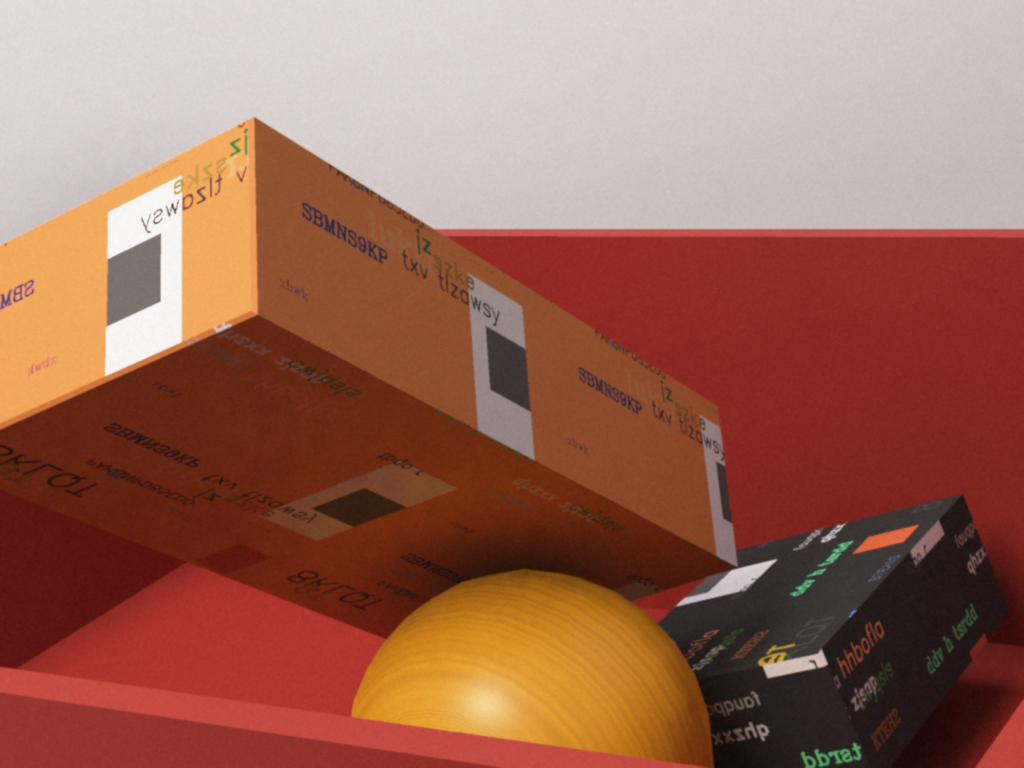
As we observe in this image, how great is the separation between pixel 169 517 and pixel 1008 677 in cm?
24.5

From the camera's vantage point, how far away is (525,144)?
118.2cm

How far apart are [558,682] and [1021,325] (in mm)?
186

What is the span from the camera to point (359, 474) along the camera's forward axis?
447 mm

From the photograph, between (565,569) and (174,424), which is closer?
(174,424)

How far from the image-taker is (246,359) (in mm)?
399

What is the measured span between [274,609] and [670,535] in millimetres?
243

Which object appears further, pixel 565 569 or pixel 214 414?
pixel 565 569

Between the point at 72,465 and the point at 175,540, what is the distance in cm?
4.3

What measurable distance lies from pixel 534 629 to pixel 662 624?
0.11 metres

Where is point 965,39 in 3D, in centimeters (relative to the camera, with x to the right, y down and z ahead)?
(24.0, -18.3, 114.8)

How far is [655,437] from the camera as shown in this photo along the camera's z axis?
0.49m

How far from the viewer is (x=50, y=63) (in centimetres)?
118.7

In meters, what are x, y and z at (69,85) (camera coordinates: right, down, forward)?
(-0.243, -0.164, 1.190)

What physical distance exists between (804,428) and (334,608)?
0.16 metres

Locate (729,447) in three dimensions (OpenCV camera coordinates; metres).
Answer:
(0.063, 0.018, 0.626)

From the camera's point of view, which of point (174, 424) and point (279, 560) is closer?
point (174, 424)

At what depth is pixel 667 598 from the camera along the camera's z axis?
0.65 metres

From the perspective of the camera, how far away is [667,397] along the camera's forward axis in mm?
505

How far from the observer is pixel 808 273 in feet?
1.95

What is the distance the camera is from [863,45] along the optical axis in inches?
45.39
